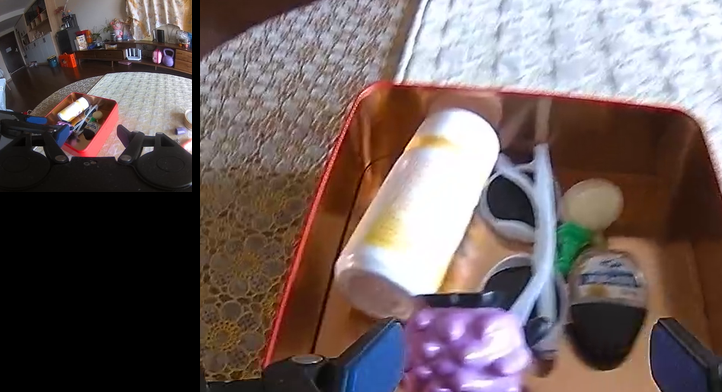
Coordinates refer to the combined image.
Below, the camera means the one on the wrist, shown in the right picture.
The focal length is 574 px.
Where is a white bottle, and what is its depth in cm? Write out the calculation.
Position in the image: (421, 219)
Opposite edges: (379, 188), (463, 237)
Apparent size = √((463 − 379)² + (237 − 188)²) = 97 px
Real size ≈ 4.4 cm
Distance from the camera = focal length × real size / apparent size = 574 × 4.4 / 97 = 26.0 cm
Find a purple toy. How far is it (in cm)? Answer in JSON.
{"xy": [463, 360], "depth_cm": 19.4}
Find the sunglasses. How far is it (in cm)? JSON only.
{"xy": [535, 234], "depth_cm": 26.9}
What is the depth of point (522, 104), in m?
0.296
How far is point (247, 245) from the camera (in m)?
0.287
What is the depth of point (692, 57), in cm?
45.0
